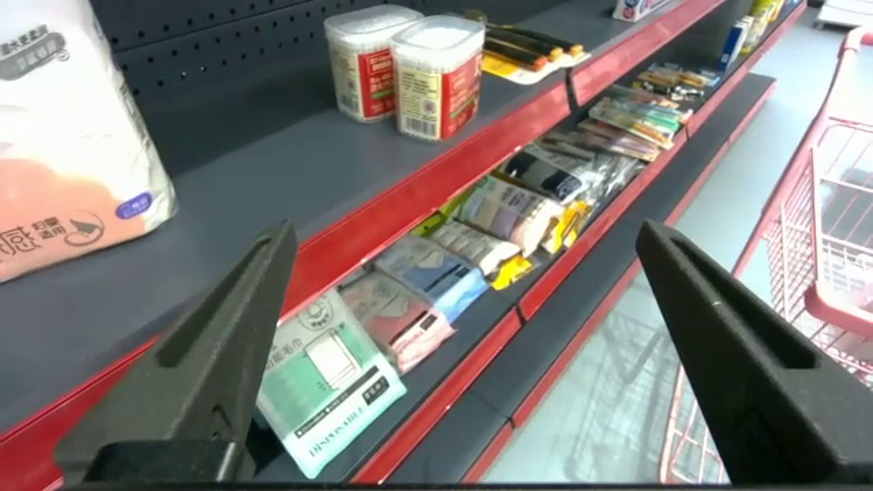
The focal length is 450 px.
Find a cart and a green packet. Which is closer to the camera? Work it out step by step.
Cart: at (820, 308), depth ≈ 51.6 cm
Green packet: at (332, 386), depth ≈ 61.6 cm
Compare the depths: 51.6 < 61.6
Closer to the camera: cart
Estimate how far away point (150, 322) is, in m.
0.26
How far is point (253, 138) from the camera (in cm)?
40.9
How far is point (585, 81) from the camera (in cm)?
52.7
